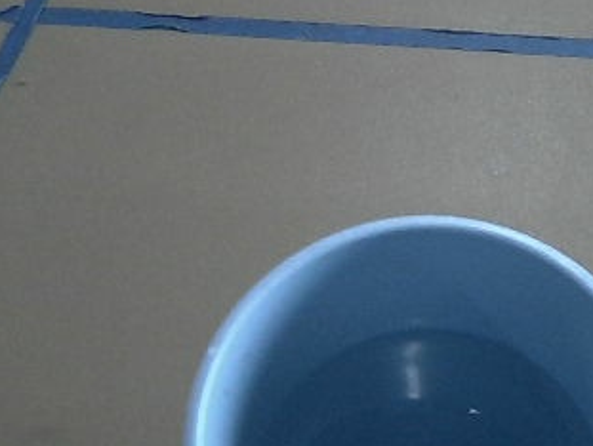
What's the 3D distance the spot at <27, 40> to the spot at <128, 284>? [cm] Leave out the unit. 12.7
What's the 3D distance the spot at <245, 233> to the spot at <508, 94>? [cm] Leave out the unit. 10.9
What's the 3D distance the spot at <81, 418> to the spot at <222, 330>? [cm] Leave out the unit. 12.9
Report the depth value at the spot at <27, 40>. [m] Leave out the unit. 0.364
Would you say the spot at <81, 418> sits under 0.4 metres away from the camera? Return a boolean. True
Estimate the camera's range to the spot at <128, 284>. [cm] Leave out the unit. 29.3
